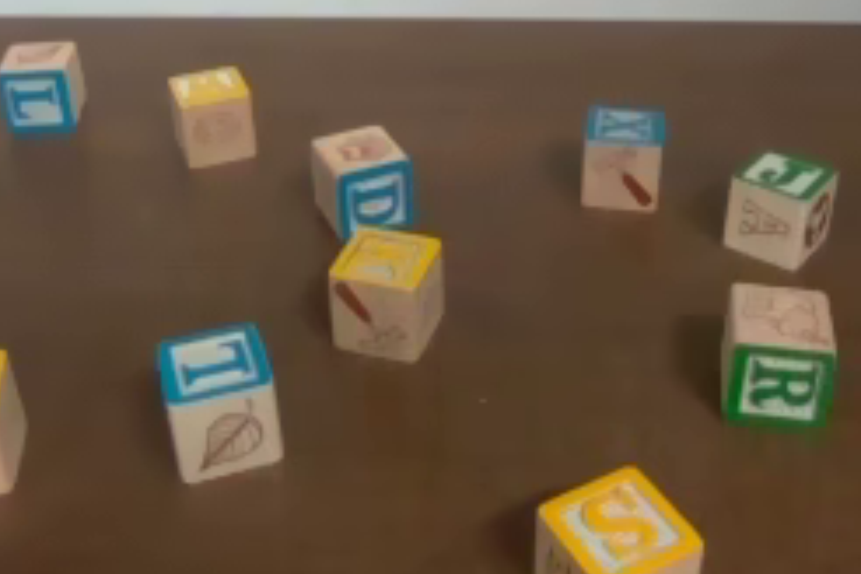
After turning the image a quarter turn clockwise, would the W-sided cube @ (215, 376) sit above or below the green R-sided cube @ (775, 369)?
Above
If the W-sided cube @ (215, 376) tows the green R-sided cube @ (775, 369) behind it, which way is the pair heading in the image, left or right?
Left
